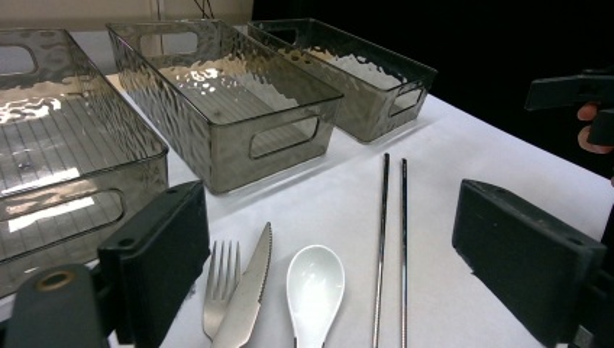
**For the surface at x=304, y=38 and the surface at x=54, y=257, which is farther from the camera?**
surface at x=304, y=38

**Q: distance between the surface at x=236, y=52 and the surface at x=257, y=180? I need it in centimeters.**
23.5

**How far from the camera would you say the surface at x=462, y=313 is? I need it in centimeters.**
24.3

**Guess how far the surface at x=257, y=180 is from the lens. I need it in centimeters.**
31.4

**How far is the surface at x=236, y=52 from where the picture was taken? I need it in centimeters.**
45.3

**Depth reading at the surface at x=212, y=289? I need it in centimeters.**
21.7

